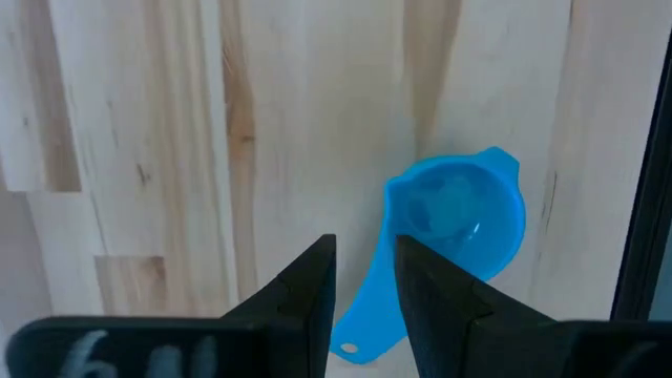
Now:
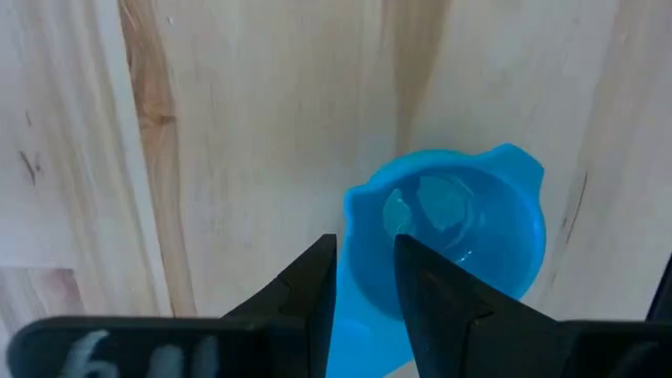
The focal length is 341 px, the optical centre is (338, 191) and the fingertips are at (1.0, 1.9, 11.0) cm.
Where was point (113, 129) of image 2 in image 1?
[208, 146]
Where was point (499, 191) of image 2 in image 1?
[492, 179]
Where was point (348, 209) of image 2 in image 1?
[387, 195]
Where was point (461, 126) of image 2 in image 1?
[462, 136]
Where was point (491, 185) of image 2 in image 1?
[486, 174]
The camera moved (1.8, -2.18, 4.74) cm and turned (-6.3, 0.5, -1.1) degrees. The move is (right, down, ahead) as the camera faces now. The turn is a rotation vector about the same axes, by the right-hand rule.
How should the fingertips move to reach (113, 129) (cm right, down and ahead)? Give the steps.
Match in image 1: (208, 146)
Lens distortion: small
Corrected for the turn = (208, 146) rotated by (6.3, -0.5, 1.1) degrees = (203, 104)
Parallax in x = 203 - 113 = 90 px
Pixels from centre = 203 - 338 = -135 px
Depth = (focal length * move right - pixels from centre * move ahead) / parallax = (341 * 1.8 - (-135) * 4.74) / 90 = (613.8 - (-639.9)) / 90 = 1253.7 / 90 = 13.9 cm
Right of the camera = (x - centre x) * depth / focal length = (113 - 338) * 13.9 / 341 = -9.2 cm
Down from the camera = (y - centre y) * depth / focal length = (129 - 191) * 13.9 / 341 = -2.5 cm
From the fingertips = (right, down, depth) - fingertips = (-9.2, -2.5, 13.9) - (1.0, 1.9, 11.0) = (-10.2, -4.4, 2.9) cm
Would the fingertips close on that exact spot? no
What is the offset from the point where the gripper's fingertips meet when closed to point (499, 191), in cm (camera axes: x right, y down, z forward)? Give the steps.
Match in image 1: (492, 179)
Lens distortion: small
Corrected for the turn = (492, 179) rotated by (6.3, -0.5, 1.1) degrees = (490, 144)
Parallax in y = 144 - 191 = -47 px
Pixels from centre = 144 - 191 = -47 px
Depth = (focal length * move down - pixels from centre * move ahead) / parallax = (341 * (-2.18) - (-47) * 4.74) / (-47) = (-743.38 - (-222.78)) / (-47) = -520.6 / (-47) = 11.1 cm
Right of the camera = (x - centre x) * depth / focal length = (499 - 338) * 11.1 / 341 = 5.2 cm
Down from the camera = (y - centre y) * depth / focal length = (191 - 191) * 11.1 / 341 = 0.0 cm
From the fingertips = (right, down, depth) - fingertips = (5.2, 0.0, 11.1) - (1.0, 1.9, 11.0) = (4.2, -1.9, 0.1) cm
Would the fingertips close on that exact spot? maybe
